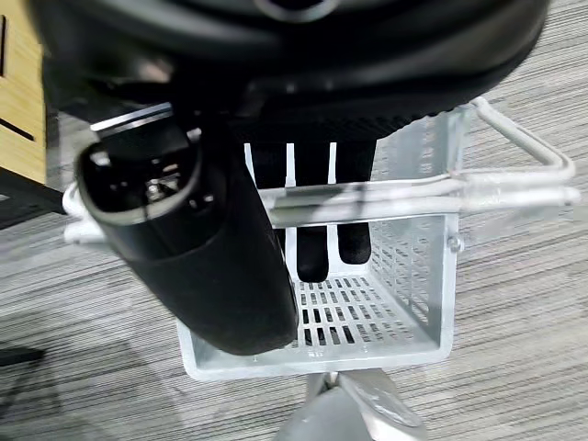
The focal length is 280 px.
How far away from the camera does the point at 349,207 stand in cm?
10.8

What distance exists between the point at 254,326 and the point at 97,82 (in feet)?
0.206

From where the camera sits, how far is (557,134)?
0.592 m

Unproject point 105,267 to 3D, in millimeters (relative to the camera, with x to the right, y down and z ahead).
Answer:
(-479, 101, 710)

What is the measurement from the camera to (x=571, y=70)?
0.618m

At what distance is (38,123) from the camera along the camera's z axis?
2.320 feet

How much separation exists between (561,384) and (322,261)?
0.659 m

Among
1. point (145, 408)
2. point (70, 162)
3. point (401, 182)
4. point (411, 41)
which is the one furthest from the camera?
point (70, 162)

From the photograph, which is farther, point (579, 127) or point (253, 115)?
point (579, 127)

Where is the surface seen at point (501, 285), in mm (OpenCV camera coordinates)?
(414, 113, 552)

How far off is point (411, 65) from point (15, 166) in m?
0.855

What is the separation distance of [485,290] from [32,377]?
1059 mm

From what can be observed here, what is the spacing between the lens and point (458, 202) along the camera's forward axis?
0.117 m

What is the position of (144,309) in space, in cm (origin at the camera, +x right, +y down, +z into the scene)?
(-35.6, 19.4, 66.8)

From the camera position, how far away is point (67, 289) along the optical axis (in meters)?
0.714

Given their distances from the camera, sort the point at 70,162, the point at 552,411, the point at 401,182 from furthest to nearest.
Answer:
the point at 70,162 > the point at 552,411 > the point at 401,182

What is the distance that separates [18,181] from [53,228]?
7.64 inches

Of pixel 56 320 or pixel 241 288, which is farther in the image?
pixel 56 320

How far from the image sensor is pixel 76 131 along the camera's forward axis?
2.785 ft

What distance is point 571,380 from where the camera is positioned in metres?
0.501

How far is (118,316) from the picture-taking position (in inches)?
26.55

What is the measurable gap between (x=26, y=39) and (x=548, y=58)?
52.83 inches

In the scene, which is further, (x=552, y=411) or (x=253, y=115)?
(x=552, y=411)
